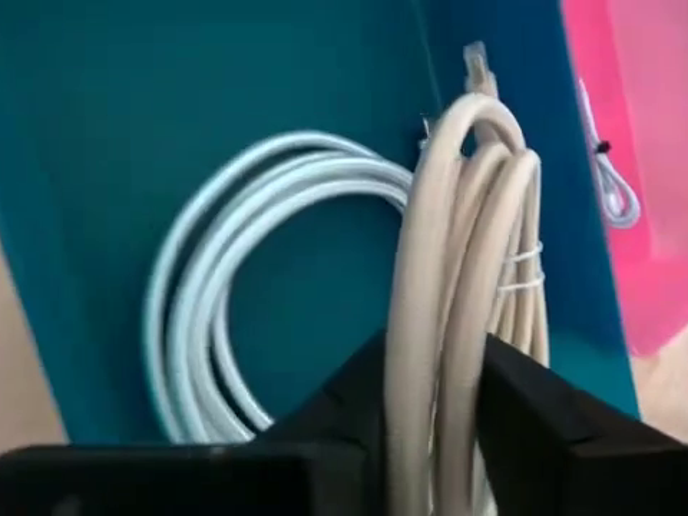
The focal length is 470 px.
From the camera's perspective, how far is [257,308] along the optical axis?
17.2 cm

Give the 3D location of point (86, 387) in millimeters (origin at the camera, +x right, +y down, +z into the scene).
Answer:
(-77, 39, 146)

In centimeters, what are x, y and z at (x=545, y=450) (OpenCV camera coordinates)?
(2.8, 2.7, 6.1)

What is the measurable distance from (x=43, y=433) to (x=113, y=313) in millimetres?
38

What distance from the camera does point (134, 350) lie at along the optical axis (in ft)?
0.497

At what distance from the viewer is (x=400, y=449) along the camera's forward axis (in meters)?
0.072

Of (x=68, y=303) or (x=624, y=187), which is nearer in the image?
(x=68, y=303)

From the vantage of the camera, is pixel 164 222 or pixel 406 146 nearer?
pixel 164 222

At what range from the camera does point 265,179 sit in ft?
0.533

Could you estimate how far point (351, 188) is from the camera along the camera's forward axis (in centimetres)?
17.7

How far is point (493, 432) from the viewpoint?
0.269ft

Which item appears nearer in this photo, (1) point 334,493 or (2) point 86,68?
(1) point 334,493

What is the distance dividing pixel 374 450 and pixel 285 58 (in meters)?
0.160

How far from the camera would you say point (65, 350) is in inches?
5.64

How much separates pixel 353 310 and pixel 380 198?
0.163 feet

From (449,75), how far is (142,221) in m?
0.148

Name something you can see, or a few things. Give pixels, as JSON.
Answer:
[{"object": "white coiled cable", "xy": [212, 288]}]

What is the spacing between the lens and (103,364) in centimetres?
14.8
